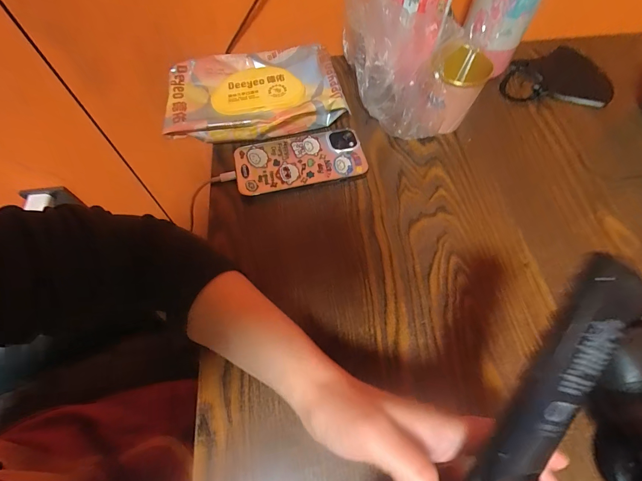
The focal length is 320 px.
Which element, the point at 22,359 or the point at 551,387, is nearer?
the point at 551,387

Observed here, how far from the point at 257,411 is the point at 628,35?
0.72 metres

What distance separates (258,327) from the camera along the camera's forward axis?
23.1cm

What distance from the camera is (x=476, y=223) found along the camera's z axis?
0.34 meters

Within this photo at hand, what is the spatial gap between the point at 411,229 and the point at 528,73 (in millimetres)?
300

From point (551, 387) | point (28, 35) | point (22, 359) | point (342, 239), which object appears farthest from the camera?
point (22, 359)

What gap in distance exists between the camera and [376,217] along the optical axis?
34.9 cm

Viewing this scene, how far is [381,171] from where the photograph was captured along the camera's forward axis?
0.38 metres

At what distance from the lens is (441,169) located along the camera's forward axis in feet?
1.24

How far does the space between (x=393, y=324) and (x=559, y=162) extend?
0.28 metres

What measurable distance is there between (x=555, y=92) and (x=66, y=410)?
740 millimetres

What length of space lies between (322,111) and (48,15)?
349 millimetres

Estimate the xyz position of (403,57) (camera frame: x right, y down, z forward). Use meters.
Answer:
(0.095, -0.212, 0.374)

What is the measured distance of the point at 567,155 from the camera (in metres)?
0.38

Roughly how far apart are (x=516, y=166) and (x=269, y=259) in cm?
30.5

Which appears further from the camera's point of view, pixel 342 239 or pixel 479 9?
pixel 479 9

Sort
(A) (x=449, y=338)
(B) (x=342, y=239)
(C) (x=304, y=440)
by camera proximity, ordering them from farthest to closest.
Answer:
(B) (x=342, y=239), (A) (x=449, y=338), (C) (x=304, y=440)

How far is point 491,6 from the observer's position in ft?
1.20

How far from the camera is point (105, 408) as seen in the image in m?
0.40

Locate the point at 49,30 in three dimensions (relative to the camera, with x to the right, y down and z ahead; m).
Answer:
(-0.346, -0.268, 0.413)

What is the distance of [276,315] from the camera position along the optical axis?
237mm

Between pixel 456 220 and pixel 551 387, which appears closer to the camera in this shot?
pixel 551 387

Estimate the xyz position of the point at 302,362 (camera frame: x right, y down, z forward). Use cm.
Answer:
(-1.2, 7.8, 20.8)
